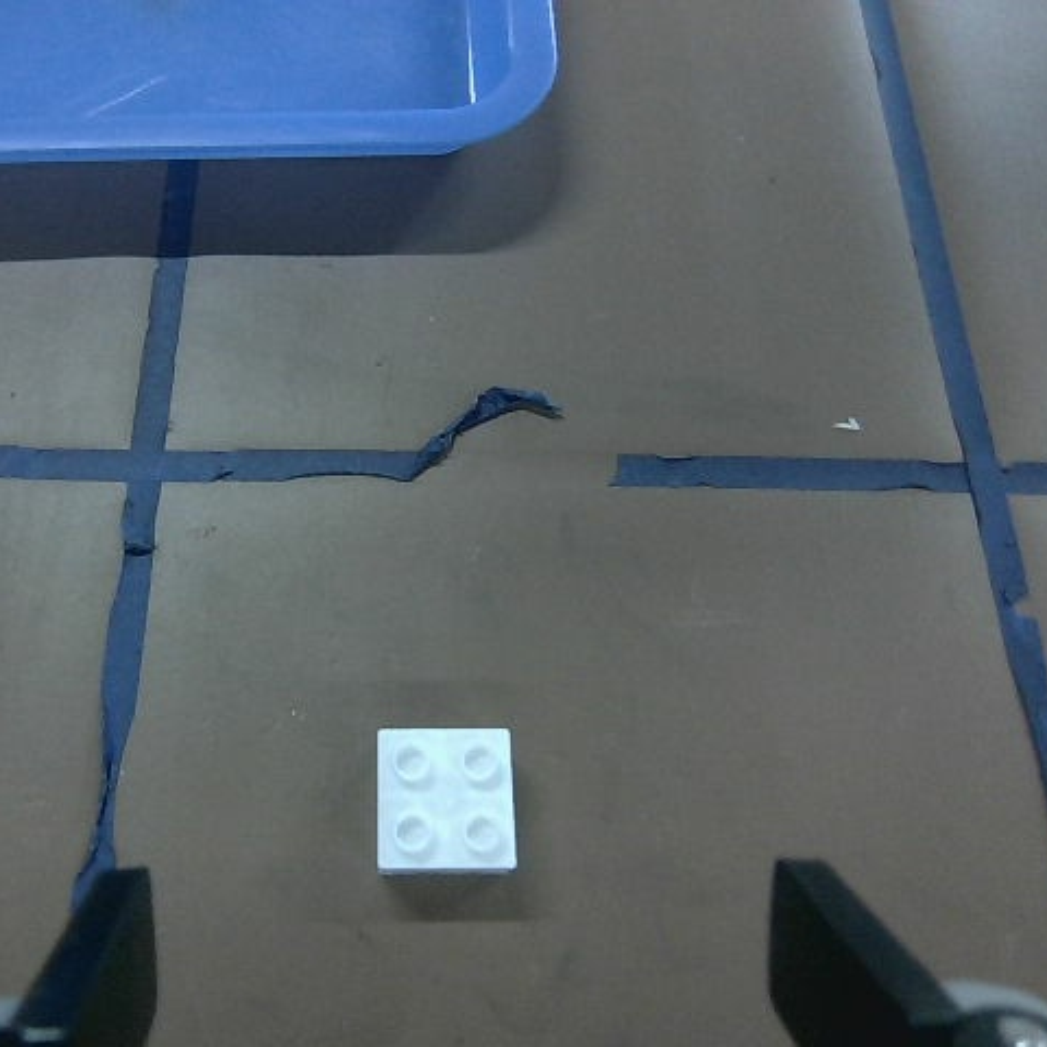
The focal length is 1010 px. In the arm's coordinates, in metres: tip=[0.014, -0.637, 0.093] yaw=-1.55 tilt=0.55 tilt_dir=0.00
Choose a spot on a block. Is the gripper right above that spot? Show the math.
Block: pixel (443, 779)
Where the gripper would land: (432, 926)
Error right in the image ≈ 0.003 m
Error up in the image ≈ 0.031 m
Image right, in the arm's axes = (cos(yaw), sin(yaw)) = (cos(-1.55), sin(-1.55)) = (0.021, -1.000)
Image up, in the arm's axes = (-sin(yaw), cos(yaw)) = (1.000, 0.021)
Move = error right · image right + error up · image up = 0.003 · (0.021, -1.000) + 0.031 · (1.000, 0.021) = (0.031, -0.002) m
Goal = tip + move = (0.014, -0.637) + (0.031, -0.002) = (0.045, -0.639) m
Length of the move = √(0.031² + (-0.002)²) = 0.031 m
Lined up (within 0.02 m)? 0.031 ≥ 0.02, so no
